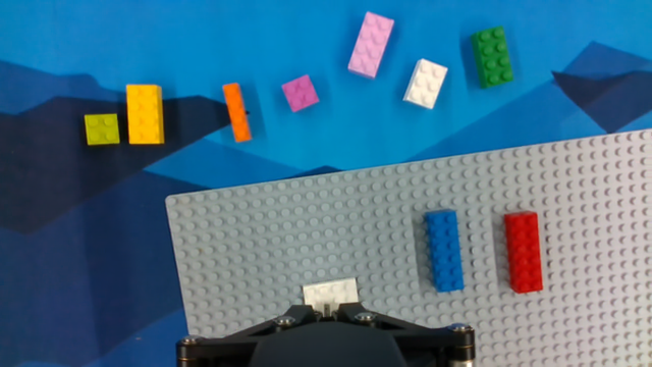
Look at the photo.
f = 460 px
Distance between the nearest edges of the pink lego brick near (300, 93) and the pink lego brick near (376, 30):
0.9 in
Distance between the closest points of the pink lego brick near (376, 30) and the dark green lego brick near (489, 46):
1.9 in
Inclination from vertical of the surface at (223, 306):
89°
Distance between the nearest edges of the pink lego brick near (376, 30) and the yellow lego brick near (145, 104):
4.2 in
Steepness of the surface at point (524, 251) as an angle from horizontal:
20°
